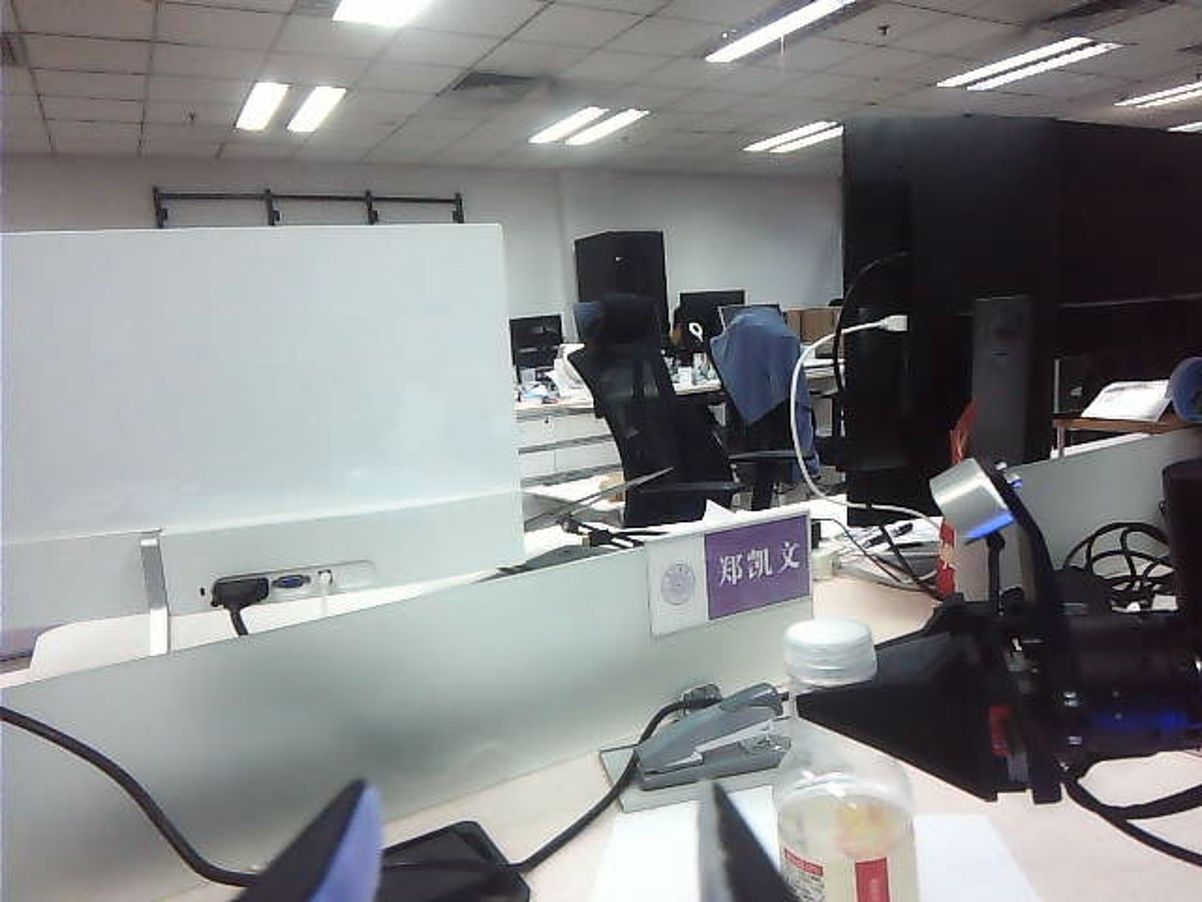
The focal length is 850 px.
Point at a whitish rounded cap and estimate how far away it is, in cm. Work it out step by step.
Position in the image: (829, 653)
Edges: (786, 657), (874, 646)
Size in the image = √((874 - 786)² + (657 - 646)²) = 89 px
Real size ≈ 4.0 cm
Distance = focal length × real size / size in the image = 850 × 4.0 / 89 = 38.2 cm
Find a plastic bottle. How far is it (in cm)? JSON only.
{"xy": [840, 793], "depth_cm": 38.8}
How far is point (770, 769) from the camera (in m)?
0.662
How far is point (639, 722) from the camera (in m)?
0.743
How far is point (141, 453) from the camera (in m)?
0.700
